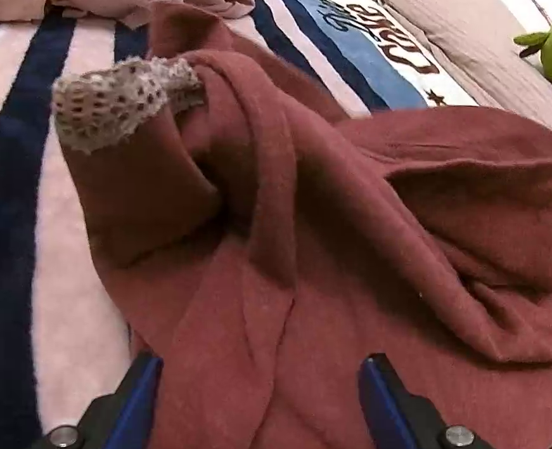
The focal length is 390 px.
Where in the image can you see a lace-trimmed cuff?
(125,110)

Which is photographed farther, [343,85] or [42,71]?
[343,85]

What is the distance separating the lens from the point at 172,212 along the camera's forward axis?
0.112 meters

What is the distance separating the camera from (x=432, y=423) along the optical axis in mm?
76

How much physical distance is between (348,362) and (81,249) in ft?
0.355

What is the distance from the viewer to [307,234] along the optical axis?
125mm

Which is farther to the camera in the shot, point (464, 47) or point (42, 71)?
point (464, 47)

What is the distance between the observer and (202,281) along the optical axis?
0.387 ft

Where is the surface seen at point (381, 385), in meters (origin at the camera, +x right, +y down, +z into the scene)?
(0.028, 0.041, 0.092)

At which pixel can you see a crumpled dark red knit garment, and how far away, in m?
(327, 274), 0.126 m

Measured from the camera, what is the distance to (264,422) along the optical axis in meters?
0.099

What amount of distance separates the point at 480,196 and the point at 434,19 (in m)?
0.529

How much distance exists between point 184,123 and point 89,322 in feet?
0.248

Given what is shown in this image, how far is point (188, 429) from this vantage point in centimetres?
9.2

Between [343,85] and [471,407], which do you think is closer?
[471,407]

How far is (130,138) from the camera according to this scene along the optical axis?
0.091m

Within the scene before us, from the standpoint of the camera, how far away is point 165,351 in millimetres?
107

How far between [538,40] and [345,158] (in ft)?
1.840

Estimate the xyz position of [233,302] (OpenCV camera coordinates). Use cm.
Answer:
(-1.3, 2.3, 11.6)
